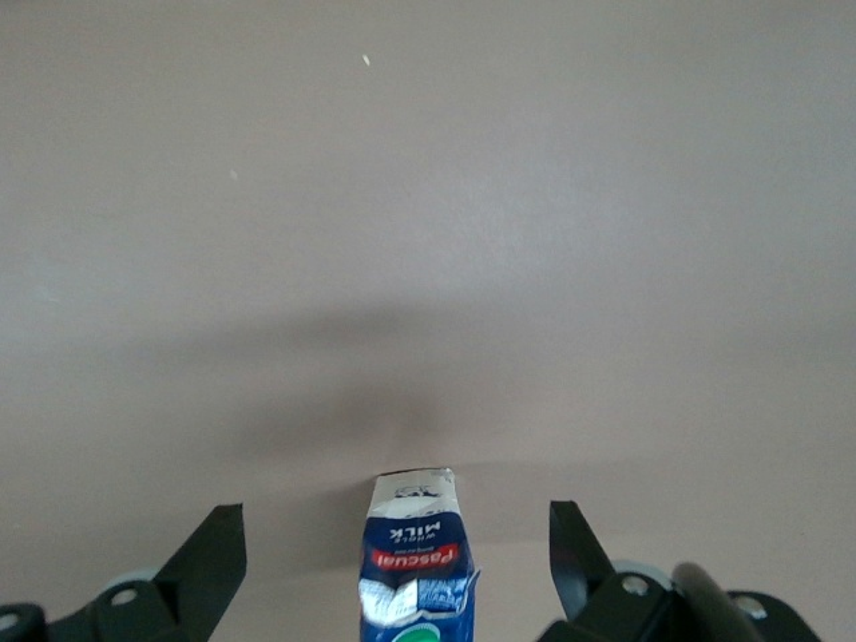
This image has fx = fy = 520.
Estimate the left/right move needed to align the gripper with the milk at 416,555.
3 millimetres to the right
Tell me the along-axis distance from the gripper's tips to the milk at 416,555.
154 millimetres
